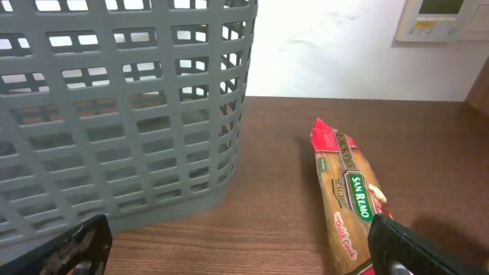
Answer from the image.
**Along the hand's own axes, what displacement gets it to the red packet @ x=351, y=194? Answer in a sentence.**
It's 12.4 centimetres right, 10.7 centimetres down and 15.9 centimetres forward in the gripper's frame.

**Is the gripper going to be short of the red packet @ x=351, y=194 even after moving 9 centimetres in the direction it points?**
yes

